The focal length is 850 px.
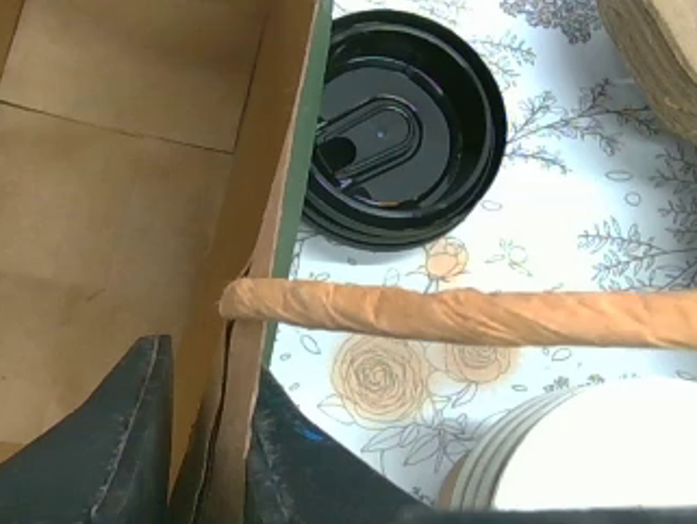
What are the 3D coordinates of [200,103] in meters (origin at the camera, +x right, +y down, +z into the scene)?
(-0.055, -0.059, 0.315)

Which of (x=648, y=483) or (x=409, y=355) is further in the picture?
(x=409, y=355)

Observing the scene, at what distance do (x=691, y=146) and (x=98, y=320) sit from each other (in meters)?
0.260

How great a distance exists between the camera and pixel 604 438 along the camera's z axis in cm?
22.6

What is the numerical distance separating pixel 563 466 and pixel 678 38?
0.170m

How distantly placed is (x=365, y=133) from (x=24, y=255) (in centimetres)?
14.0

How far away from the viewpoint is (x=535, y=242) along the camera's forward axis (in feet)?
1.223

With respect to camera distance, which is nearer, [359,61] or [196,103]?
[196,103]

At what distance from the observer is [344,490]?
8.3 cm

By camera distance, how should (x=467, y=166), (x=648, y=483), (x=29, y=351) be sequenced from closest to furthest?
(x=648, y=483)
(x=29, y=351)
(x=467, y=166)

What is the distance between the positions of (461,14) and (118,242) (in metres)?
0.192

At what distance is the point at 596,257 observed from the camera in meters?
0.374

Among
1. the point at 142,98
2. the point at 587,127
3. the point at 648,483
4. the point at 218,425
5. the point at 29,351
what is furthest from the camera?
the point at 587,127

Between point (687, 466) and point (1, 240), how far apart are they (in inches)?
8.89

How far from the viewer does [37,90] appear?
0.302 metres

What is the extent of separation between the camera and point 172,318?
0.304 meters

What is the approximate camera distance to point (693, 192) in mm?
384

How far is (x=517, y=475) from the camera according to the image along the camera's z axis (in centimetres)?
22.2

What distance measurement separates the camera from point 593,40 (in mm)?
397

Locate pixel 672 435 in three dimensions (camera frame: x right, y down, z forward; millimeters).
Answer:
(80, 43, 228)

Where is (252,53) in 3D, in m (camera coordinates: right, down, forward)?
(-0.036, -0.079, 0.320)

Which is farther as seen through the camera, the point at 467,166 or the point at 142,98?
the point at 467,166

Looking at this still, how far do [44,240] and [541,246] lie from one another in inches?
8.01
